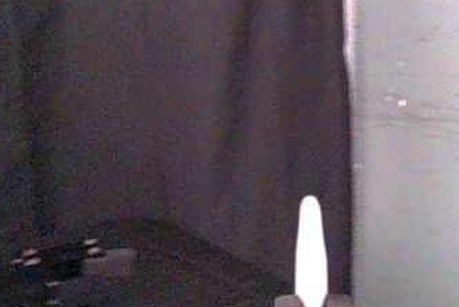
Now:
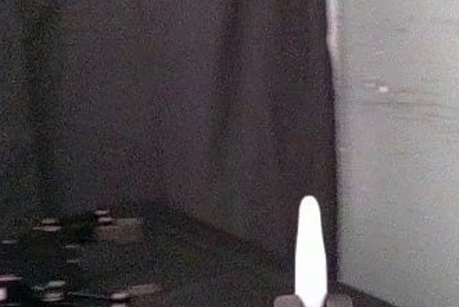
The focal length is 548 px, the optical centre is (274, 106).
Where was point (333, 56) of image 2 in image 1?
[350, 67]
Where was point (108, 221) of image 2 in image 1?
[97, 252]
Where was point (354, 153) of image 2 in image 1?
[370, 170]
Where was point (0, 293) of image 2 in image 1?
out of view
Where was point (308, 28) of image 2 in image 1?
[323, 36]
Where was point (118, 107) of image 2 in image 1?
[120, 117]
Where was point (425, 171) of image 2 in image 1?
[447, 192]
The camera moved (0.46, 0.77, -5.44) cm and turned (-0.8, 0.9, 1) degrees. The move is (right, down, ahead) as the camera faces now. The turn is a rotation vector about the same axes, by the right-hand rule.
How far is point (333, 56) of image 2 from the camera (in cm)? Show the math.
Match in image 1: (350, 67)
Lens distortion: small
Corrected for the turn = (350, 67) rotated by (0.8, -0.9, -1) degrees = (341, 58)
Shift in x = 341 − 333 = 8 px, too small to triangulate
Depth by eye ≈ 94.5 cm
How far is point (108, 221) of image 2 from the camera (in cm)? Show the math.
Match in image 1: (97, 252)
Lens distortion: small
Corrected for the turn = (97, 252) rotated by (0.8, -0.9, -1) degrees = (91, 248)
Shift in y = 248 − 221 = 27 px
Pixels from centre = 248 − 106 = 142 px
Depth = (focal length × move down − pixels from centre × move ahead) / shift = (548 × 0.77 − 142 × (-5.44)) / 27 = (421.96 − (-772.48)) / 27 = 1194.44 / 27 = 44.2 cm
